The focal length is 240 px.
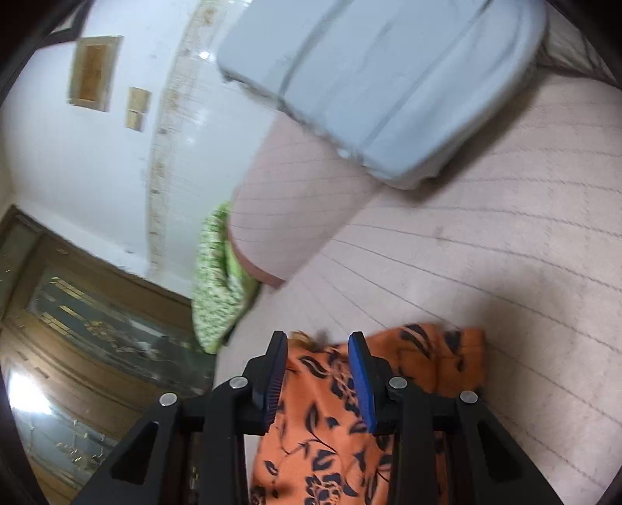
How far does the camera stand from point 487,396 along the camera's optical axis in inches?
4.14

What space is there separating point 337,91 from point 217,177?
27.41 inches

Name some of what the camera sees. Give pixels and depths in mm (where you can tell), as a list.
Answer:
- green patterned cloth [217, 280]: 653 mm
- wooden door [78, 310]
- pink bolster [295, 202]: 421 mm
- garment [319, 427]: 182 mm
- pale blue pillow [388, 89]: 142 mm

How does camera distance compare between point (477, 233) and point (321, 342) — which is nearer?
point (477, 233)

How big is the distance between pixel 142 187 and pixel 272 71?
899 millimetres

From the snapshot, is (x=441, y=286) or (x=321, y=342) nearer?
(x=441, y=286)

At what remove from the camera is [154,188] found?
782mm

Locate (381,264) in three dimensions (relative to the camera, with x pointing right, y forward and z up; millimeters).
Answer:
(77, 270, 7)

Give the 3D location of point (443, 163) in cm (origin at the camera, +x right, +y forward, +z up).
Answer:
(11.5, 17.6, 9.6)

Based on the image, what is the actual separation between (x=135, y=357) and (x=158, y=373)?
165 mm

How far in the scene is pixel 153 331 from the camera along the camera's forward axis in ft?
3.63

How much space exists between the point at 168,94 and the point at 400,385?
0.85 m

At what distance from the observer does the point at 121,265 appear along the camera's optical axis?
111.3 centimetres

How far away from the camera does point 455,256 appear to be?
0.18m

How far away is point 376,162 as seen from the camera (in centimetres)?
18.2

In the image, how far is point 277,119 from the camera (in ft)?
1.20

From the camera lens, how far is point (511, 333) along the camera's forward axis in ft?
0.36

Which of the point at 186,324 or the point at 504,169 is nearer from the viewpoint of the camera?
the point at 504,169
